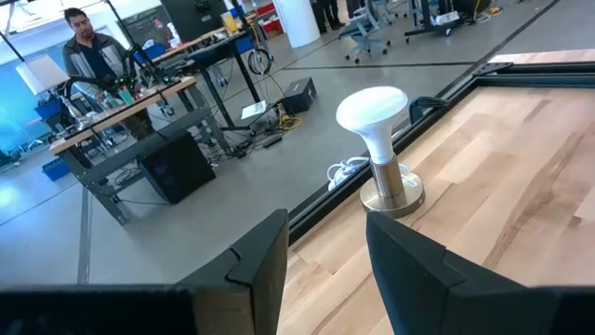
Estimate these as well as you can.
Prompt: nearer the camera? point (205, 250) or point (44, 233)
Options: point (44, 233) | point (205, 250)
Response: point (205, 250)

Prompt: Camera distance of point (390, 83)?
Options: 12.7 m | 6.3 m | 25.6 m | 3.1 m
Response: 3.1 m

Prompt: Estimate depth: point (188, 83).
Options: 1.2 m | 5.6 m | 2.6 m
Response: 2.6 m

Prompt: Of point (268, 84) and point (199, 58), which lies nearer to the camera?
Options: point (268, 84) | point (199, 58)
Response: point (199, 58)

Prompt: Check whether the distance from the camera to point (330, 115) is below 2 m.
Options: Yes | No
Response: No

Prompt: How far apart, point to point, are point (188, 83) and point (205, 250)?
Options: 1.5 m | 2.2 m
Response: 1.5 m

